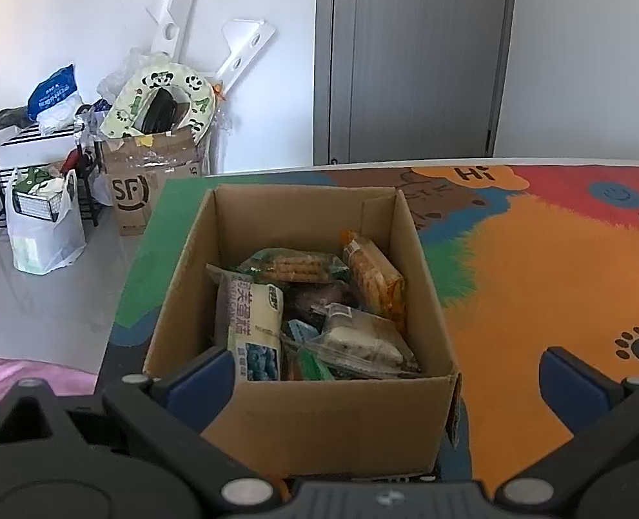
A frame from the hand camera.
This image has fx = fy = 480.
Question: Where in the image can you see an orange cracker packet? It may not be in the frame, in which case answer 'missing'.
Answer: x=374, y=275

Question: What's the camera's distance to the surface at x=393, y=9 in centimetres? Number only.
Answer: 179.3

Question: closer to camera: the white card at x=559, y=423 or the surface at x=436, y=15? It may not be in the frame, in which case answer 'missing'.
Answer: missing

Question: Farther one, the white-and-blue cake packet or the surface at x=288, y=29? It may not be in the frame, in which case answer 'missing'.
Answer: surface at x=288, y=29

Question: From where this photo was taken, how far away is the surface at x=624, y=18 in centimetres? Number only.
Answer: 112.0

